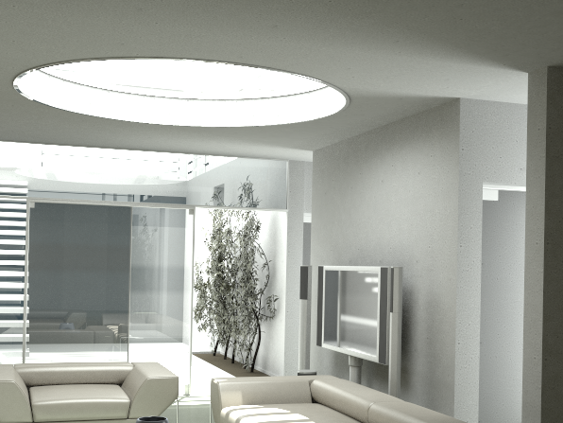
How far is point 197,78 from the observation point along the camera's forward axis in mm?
6942

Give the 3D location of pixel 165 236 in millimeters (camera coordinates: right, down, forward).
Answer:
(-1279, 275, 9323)

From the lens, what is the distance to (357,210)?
7.80m

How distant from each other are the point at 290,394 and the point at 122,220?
3593mm

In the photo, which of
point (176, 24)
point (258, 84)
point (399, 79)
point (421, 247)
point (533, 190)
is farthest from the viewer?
point (258, 84)

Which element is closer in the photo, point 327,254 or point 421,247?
point 421,247

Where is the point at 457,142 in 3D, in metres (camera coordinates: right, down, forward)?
(1.28, -0.50, 6.07)

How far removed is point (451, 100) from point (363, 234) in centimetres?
185

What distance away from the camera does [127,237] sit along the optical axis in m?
9.20

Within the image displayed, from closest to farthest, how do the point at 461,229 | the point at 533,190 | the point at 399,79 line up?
the point at 533,190, the point at 399,79, the point at 461,229

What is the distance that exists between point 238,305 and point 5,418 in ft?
14.4

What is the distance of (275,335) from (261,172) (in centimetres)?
197

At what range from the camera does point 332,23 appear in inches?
171

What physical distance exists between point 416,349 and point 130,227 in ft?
12.8

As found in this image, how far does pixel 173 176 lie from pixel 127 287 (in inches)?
52.2

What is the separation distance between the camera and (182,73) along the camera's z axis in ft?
22.3

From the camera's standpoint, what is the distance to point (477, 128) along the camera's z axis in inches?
240

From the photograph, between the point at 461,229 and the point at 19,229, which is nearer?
the point at 461,229

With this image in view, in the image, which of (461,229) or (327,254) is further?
(327,254)

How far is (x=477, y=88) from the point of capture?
5754mm

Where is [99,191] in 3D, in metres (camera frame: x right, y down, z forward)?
(-1.97, -0.21, 9.18)

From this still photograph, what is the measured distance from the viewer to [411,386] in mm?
6581

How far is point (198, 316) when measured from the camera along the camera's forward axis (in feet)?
37.8
